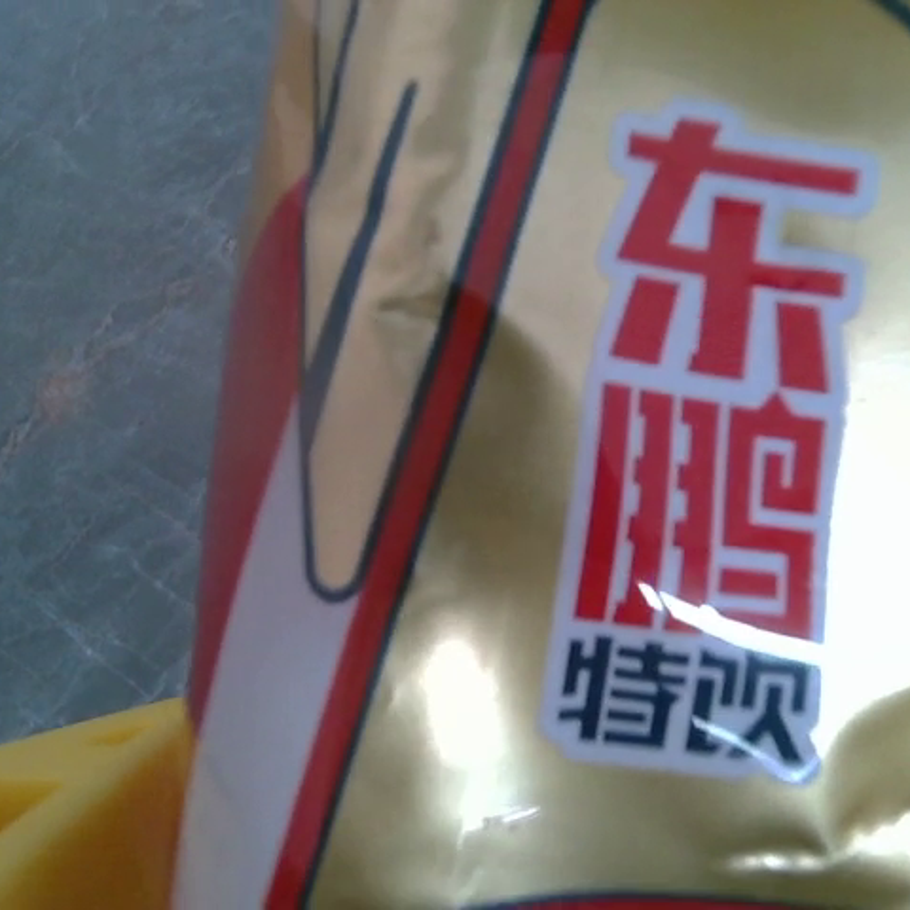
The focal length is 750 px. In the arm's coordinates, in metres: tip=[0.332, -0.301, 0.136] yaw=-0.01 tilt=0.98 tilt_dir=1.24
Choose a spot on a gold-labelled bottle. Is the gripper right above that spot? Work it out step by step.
Gold-labelled bottle: at (662, 474)
Going straight down, the gripper lands at: (548, 732)
Offset right in the picture ≈ -0.010 m (measured parallel to the ground, though from here the point appears right of the landing spot)
Offset up in the picture ≈ 0.015 m
Picture right, in the arm's axes = (cos(yaw), sin(yaw)) = (cos(-0.01), sin(-0.01)) = (1.000, -0.010)
Picture up, in the arm's axes = (-sin(yaw), cos(yaw)) = (0.010, 1.000)
Move = offset right · picture right + offset up · picture up = -0.010 · (1.000, -0.010) + 0.015 · (0.010, 1.000) = (-0.010, 0.015) m
Goal = tip + move = (0.332, -0.301) + (-0.010, 0.015) = (0.322, -0.286) m
Distance to move = √((-0.010)² + 0.015²) = 0.018 m
Lined up (within 0.02 m)? 0.018 < 0.02, so yes
